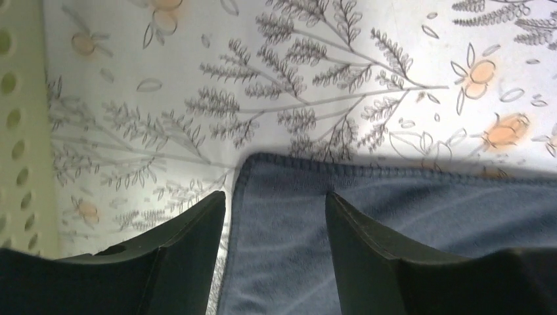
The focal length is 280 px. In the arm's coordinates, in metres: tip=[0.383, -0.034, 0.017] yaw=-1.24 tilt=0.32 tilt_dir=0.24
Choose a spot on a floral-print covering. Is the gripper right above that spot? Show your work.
Floral-print covering: at (194, 82)
Going straight down, the gripper lands at: (274, 185)
Error right in the image: about -0.036 m
Error up in the image: about 0.058 m
Image right, in the arm's axes = (cos(yaw), sin(yaw)) = (cos(-1.24), sin(-1.24)) = (0.325, -0.946)
Image up, in the arm's axes = (-sin(yaw), cos(yaw)) = (0.946, 0.325)
Move = error right * image right + error up * image up = -0.036 * (0.325, -0.946) + 0.058 * (0.946, 0.325) = (0.043, 0.053) m
Target = tip + move = (0.383, -0.034) + (0.043, 0.053) = (0.426, 0.019) m
Length of the move = sqrt(0.043^2 + 0.053^2) = 0.068 m
Lined up (within 0.02 m)? 0.068 >= 0.02, so no
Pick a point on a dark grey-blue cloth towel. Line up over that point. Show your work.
Dark grey-blue cloth towel: at (472, 216)
Going straight down, the gripper lands at: (274, 185)
Error right in the image: about 0.120 m
Error up in the image: about -0.023 m
Image right, in the arm's axes = (cos(yaw), sin(yaw)) = (cos(-1.24), sin(-1.24)) = (0.325, -0.946)
Image up, in the arm's axes = (-sin(yaw), cos(yaw)) = (0.946, 0.325)
Move = error right * image right + error up * image up = 0.120 * (0.325, -0.946) + (-0.023) * (0.946, 0.325) = (0.017, -0.121) m
Target = tip + move = (0.383, -0.034) + (0.017, -0.121) = (0.400, -0.155) m
Length of the move = sqrt(0.017^2 + (-0.121)^2) = 0.122 m
Lined up already (within 0.02 m)? 0.122 >= 0.02, so no
